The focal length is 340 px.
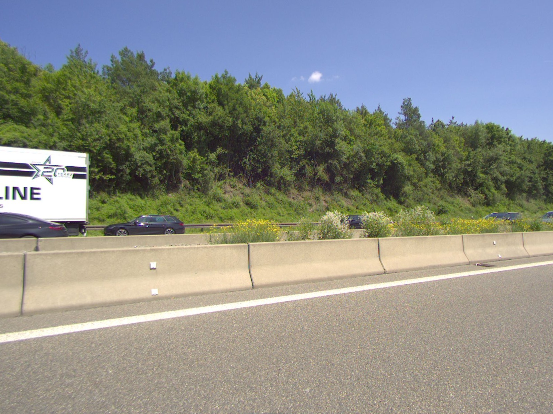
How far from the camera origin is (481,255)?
10.3 metres

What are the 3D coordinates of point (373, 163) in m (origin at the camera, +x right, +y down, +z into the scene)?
(13.72, -5.91, 48.31)

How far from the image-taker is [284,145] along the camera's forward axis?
42081mm

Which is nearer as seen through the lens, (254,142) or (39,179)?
(39,179)

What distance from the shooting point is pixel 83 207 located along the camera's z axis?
14955 millimetres

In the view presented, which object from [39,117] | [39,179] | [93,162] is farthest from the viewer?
[39,117]

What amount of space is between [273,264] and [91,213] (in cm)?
1164

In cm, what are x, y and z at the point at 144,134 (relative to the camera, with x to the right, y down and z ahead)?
(-1271, -672, 3280)

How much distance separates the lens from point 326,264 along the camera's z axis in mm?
7376

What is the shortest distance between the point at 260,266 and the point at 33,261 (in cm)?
365

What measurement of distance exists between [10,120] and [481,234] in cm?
3314

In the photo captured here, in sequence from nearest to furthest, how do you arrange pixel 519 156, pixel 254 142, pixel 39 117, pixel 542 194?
pixel 39 117 → pixel 254 142 → pixel 519 156 → pixel 542 194

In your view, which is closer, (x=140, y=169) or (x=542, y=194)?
(x=140, y=169)

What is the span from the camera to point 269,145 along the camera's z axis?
4043 centimetres

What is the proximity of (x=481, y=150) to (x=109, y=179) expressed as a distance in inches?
2623

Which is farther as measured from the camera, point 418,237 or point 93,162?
point 93,162

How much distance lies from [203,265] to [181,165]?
97.4ft

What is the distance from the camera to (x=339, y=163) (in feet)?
146

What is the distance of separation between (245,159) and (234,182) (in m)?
3.47

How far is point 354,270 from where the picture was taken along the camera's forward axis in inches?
302

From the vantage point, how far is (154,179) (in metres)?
31.2

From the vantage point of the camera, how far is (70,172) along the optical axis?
48.2ft

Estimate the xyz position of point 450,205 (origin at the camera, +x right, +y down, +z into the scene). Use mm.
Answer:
(27098, -223, 53124)
